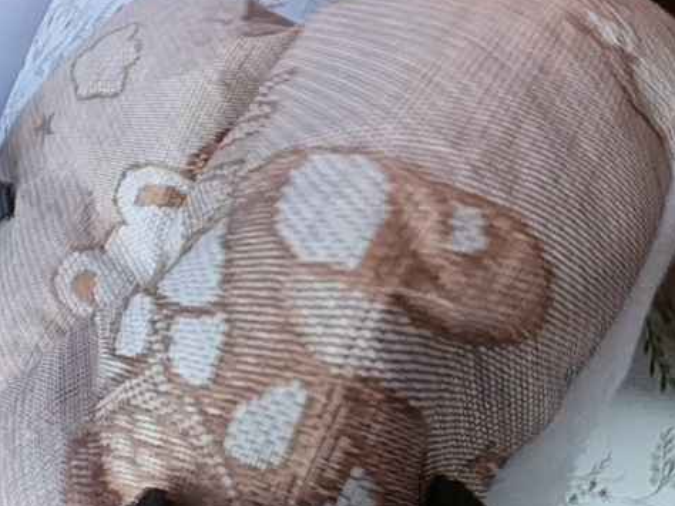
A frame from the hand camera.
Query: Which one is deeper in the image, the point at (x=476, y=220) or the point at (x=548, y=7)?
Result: point at (x=548, y=7)
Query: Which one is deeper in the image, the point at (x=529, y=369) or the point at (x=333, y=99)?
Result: point at (x=333, y=99)
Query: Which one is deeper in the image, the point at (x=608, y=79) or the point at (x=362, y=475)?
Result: point at (x=608, y=79)
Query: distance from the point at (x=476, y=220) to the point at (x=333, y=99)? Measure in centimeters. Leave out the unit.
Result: 4.6
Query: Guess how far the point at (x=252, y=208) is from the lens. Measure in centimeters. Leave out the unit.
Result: 9.9
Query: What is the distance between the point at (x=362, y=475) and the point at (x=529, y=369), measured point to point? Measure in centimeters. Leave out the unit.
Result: 4.0
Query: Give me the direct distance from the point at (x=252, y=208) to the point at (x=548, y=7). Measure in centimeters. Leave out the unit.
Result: 9.2
